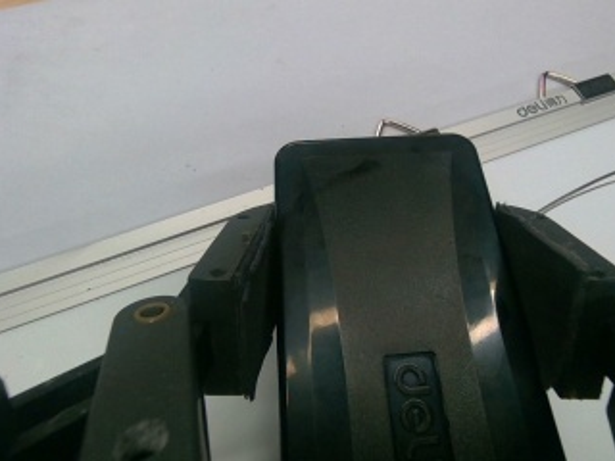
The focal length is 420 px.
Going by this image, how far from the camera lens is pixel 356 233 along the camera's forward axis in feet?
0.260

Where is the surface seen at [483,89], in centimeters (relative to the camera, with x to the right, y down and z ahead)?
(7.5, -6.0, 17.1)

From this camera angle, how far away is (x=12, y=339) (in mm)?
120

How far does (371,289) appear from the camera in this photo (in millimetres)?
75

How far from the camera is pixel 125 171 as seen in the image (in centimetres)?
15.6

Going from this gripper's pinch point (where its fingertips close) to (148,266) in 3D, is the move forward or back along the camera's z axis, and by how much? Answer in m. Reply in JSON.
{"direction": "forward", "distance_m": 0.019}

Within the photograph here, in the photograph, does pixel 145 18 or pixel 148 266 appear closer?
pixel 148 266

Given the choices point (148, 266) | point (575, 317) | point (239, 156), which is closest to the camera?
point (575, 317)

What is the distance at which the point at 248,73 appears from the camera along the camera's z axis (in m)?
0.176

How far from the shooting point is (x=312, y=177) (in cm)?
8.4

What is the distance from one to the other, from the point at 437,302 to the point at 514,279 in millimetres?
17

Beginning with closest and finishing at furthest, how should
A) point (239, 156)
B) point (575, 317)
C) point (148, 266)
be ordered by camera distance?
point (575, 317)
point (148, 266)
point (239, 156)

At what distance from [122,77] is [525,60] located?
0.173m

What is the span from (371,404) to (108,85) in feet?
0.541

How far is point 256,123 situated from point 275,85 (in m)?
0.021

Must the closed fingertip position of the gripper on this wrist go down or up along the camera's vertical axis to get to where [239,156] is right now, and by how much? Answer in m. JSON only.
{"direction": "up", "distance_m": 0.030}

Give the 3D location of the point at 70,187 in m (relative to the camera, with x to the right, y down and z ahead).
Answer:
(-0.083, -0.015, 0.154)

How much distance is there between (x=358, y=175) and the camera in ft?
0.277

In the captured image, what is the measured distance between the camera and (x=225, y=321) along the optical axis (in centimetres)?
6.6

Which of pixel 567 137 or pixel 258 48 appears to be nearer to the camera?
pixel 567 137

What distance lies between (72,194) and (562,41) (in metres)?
0.216

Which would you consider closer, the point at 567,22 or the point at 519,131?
the point at 519,131

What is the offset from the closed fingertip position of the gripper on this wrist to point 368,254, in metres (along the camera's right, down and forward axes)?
(-0.008, 0.002, -0.033)

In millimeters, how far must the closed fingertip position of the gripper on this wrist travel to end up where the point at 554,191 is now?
74

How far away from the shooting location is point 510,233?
79 mm

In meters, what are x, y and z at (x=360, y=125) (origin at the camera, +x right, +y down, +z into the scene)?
(0.021, -0.041, 0.163)

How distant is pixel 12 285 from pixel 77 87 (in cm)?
8.9
